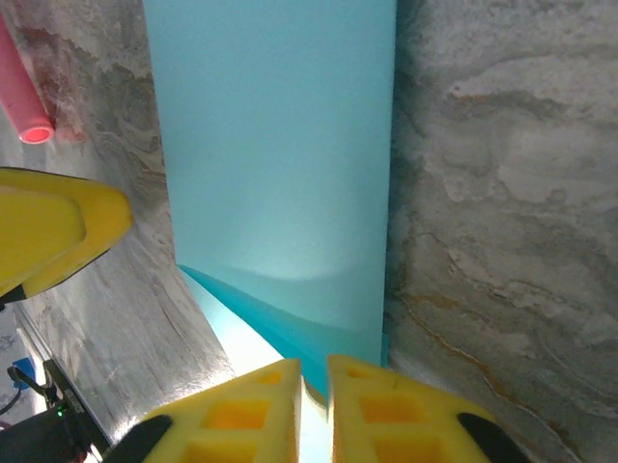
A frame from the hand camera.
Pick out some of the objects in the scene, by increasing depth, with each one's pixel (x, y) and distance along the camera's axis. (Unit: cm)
- yellow plastic object: [37, 230], 11.4 cm
- yellow plastic object: [105, 213], 15.9 cm
- pink marker: [19, 98], 26.2 cm

